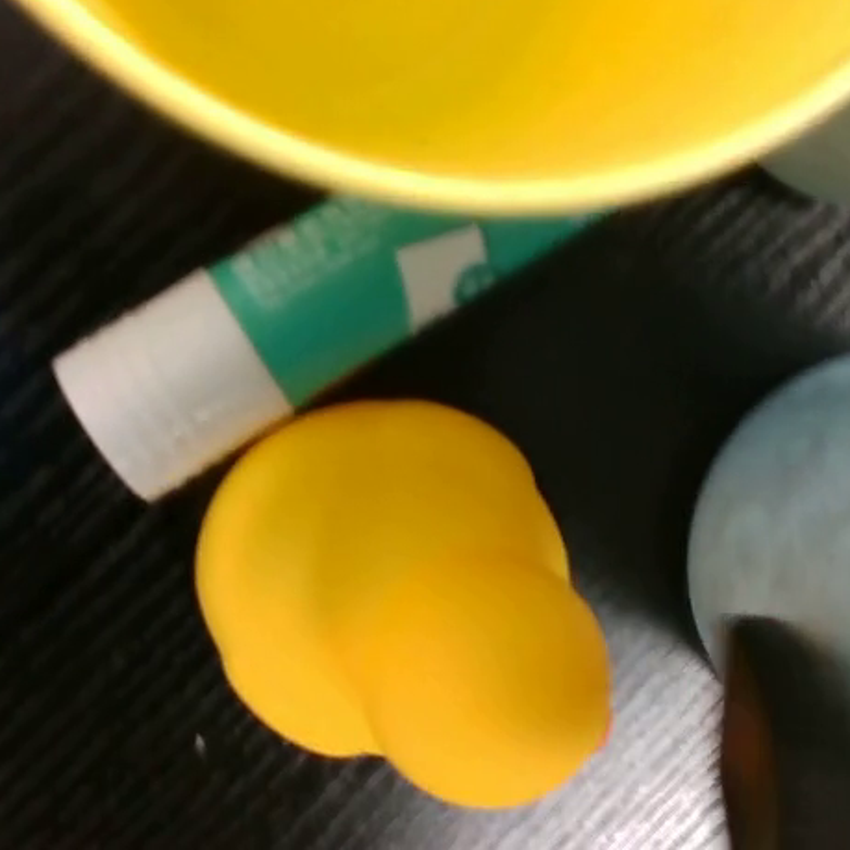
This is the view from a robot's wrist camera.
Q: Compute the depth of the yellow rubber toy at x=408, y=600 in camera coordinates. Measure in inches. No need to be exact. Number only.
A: 5
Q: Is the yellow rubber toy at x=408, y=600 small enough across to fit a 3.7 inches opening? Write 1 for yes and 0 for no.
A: 1
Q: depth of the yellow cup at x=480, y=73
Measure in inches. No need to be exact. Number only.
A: 5
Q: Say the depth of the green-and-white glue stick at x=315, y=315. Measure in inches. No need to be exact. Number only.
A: 5
